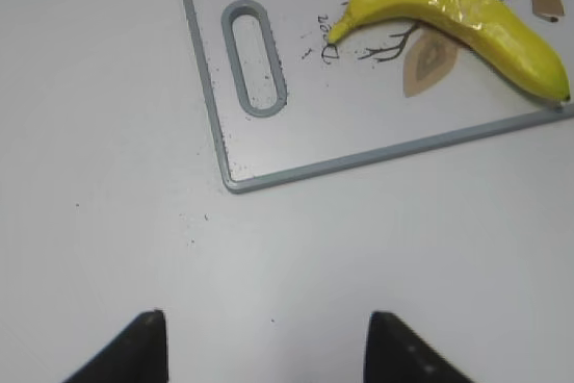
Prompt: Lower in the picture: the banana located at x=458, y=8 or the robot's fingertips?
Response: The robot's fingertips.

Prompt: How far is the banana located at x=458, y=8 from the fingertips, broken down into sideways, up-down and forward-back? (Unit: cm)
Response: Right 15 cm, up 8 cm, forward 32 cm.

